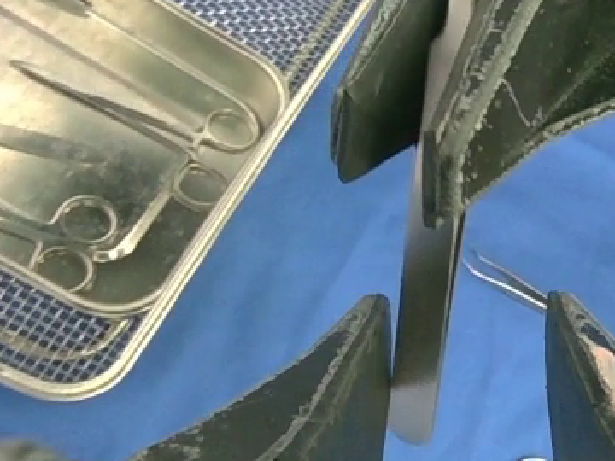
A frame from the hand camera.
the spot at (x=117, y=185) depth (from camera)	414 mm.
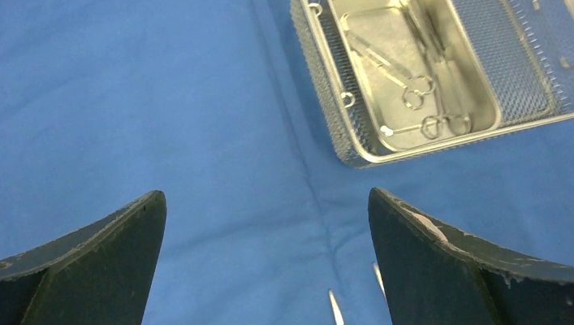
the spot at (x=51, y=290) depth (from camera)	69 mm.
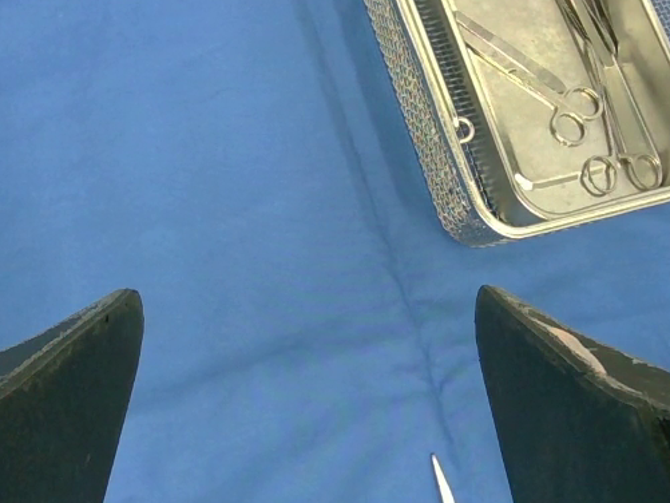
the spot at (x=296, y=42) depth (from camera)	407 mm.
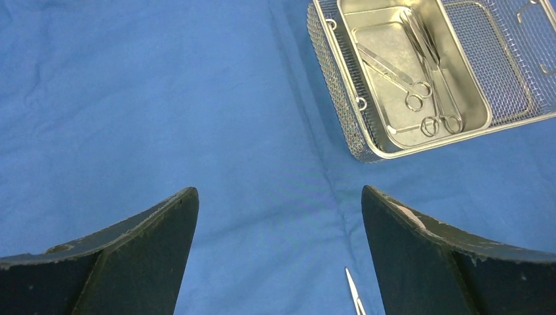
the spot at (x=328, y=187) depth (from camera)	365 mm.
